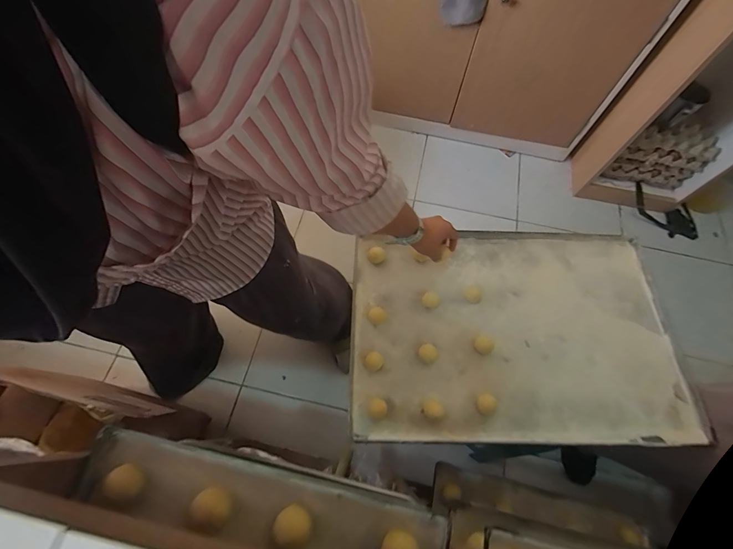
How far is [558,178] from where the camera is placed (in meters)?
1.42

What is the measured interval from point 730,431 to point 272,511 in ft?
2.33

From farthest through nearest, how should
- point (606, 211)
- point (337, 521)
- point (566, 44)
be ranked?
1. point (606, 211)
2. point (566, 44)
3. point (337, 521)

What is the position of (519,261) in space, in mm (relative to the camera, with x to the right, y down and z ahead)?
(323, -27, 714)

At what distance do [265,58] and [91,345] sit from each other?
1240 mm

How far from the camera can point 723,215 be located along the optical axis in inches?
52.43

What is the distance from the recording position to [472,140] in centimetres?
144.5

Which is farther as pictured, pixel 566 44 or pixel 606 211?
pixel 606 211

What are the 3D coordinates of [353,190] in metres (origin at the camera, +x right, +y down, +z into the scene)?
(-0.011, -0.073, 0.294)

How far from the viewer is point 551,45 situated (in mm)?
1181

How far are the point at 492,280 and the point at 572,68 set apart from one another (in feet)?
3.62

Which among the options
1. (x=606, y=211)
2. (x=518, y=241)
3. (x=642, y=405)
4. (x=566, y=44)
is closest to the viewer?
(x=642, y=405)

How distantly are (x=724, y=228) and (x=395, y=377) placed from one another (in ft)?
5.10

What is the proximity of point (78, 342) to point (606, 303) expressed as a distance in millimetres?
1391

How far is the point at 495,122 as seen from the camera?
1.50 m

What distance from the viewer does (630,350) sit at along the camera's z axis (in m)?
0.64

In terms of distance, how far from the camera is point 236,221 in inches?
18.22

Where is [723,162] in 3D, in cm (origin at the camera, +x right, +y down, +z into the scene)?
(122.5, -38.5, 116.6)

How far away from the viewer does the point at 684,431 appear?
0.58m

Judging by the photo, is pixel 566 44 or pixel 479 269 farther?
pixel 566 44

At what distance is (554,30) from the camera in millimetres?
1107

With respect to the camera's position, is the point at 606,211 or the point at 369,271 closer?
the point at 369,271

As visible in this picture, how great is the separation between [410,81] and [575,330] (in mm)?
1121
